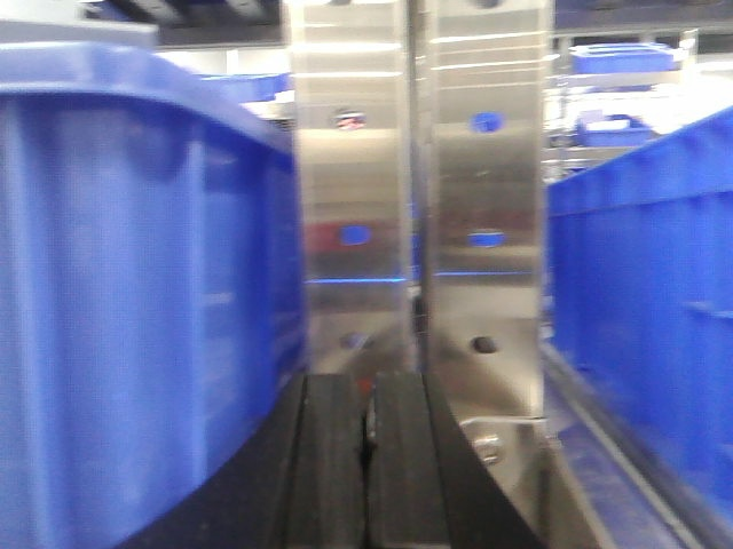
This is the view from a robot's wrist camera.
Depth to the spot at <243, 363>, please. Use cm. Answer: 27.5cm
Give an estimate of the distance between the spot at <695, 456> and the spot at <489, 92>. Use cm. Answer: 17.7cm
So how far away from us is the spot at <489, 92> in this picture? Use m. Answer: 0.206m
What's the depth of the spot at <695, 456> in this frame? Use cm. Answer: 24.1cm
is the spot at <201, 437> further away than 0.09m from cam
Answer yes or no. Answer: yes
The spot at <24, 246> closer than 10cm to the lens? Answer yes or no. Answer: no
